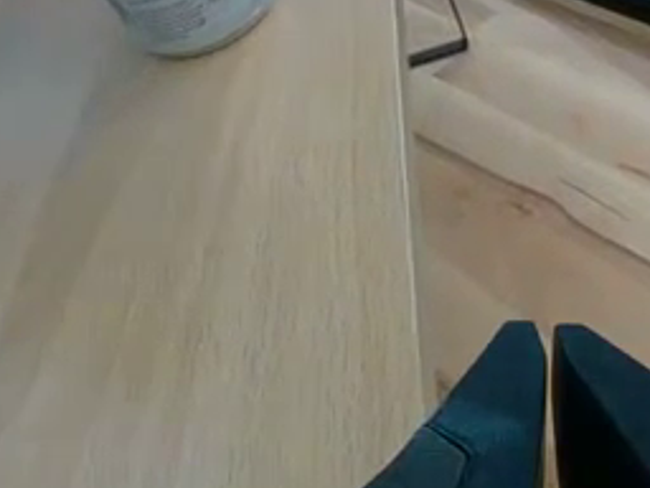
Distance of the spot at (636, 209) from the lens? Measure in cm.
35.2 centimeters or so.
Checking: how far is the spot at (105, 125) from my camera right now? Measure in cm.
Depth: 28.8 centimeters.
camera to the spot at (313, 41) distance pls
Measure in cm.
Maybe 27.0 centimeters.
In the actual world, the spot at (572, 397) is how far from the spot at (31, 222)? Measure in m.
About 0.213 meters.
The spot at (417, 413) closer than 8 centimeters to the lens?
No
